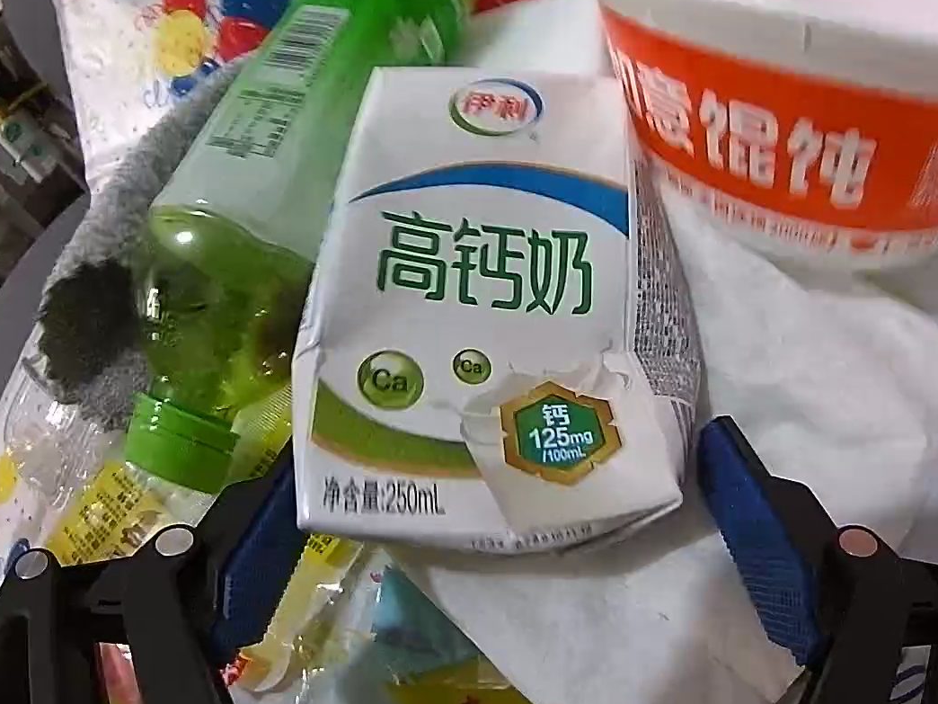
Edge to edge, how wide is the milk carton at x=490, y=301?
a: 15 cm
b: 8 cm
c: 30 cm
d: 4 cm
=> b: 8 cm
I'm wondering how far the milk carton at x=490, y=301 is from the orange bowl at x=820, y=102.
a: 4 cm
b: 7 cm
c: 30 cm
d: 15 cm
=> b: 7 cm
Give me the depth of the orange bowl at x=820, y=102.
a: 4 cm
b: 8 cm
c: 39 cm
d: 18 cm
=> b: 8 cm
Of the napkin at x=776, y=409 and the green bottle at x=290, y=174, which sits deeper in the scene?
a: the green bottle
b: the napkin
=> a: the green bottle
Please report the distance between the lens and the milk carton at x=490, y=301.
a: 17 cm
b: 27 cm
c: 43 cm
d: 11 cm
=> d: 11 cm
